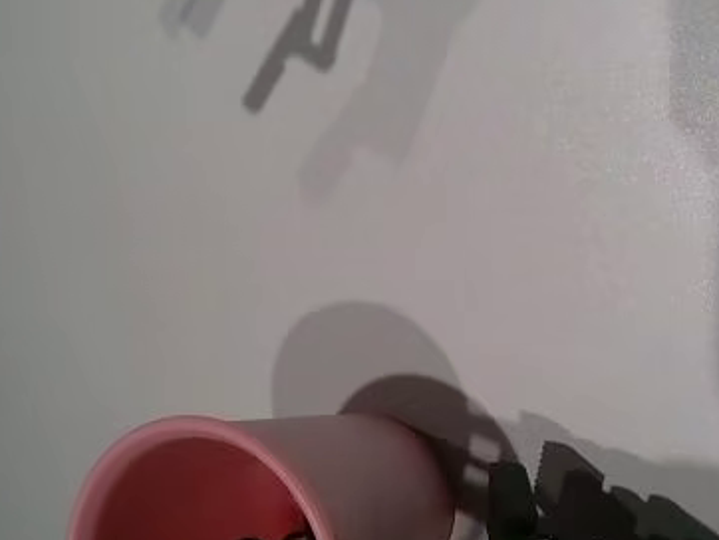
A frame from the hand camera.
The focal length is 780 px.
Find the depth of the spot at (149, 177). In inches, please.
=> 11.0 in
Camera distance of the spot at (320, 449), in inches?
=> 6.3 in
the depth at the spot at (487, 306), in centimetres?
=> 20.4 cm
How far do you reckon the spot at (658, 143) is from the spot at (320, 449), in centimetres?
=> 10.1 cm
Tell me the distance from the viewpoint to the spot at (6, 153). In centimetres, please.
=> 33.1 cm
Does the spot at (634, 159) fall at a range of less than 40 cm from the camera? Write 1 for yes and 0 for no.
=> 1
